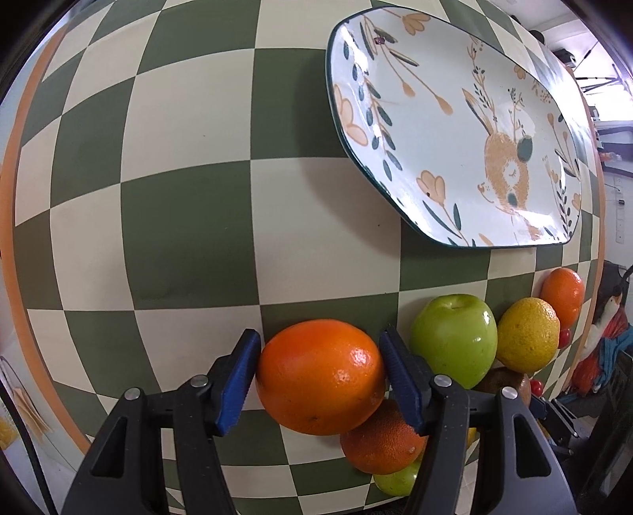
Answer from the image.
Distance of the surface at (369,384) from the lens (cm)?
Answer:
9.5 centimetres
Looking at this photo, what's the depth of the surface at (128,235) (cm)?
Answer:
11.4 centimetres
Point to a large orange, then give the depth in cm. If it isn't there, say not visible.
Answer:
(319,376), 9.0 centimetres
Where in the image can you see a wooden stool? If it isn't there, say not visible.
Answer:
not visible
